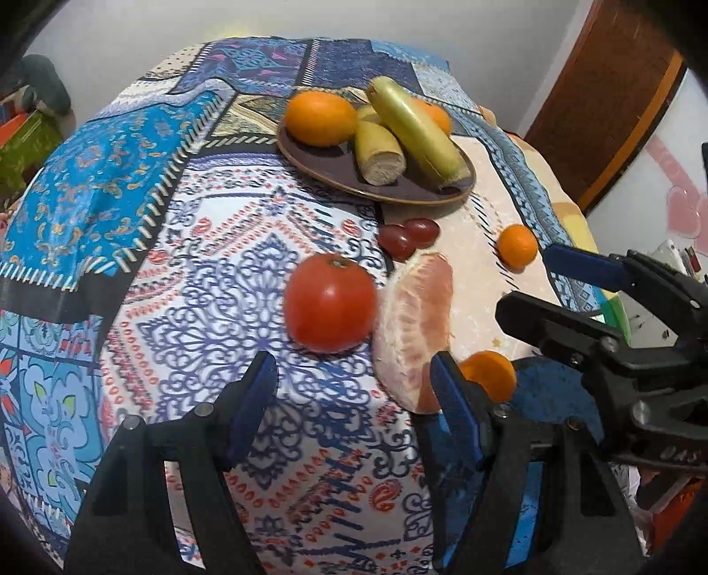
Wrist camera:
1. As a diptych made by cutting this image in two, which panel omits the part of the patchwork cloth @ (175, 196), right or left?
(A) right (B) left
(A) right
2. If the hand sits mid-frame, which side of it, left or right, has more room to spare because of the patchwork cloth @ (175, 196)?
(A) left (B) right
(B) right
